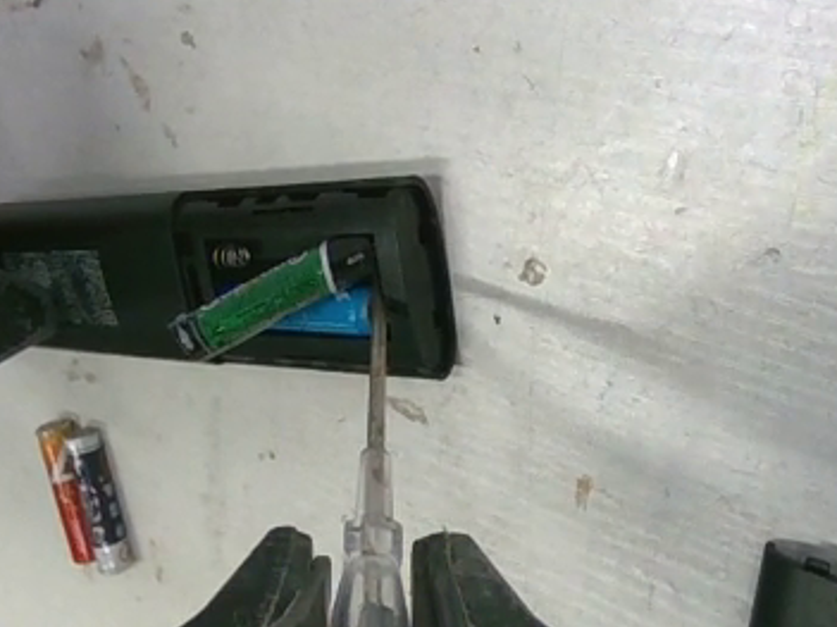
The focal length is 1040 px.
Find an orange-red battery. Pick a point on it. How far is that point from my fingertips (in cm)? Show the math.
Where the fingertips would meet: at (367, 548), depth ≈ 14.9 cm
Orange-red battery: at (56, 432), depth ≈ 29.6 cm
Forward = object depth − fingertip depth = 29.6 − 14.9 = 14.7 cm
Right of the fingertips ≈ -9.2 cm
Down from the fingertips ≈ -1.5 cm
Total distance = √(forward² + right² + down²) = √(14.7² + (-9.2)² + (-1.5)²) = 17.4 cm
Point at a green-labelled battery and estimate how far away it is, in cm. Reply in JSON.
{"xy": [323, 272], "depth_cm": 20.1}
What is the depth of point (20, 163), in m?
0.28
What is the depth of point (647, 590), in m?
0.20
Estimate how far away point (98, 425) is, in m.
0.29
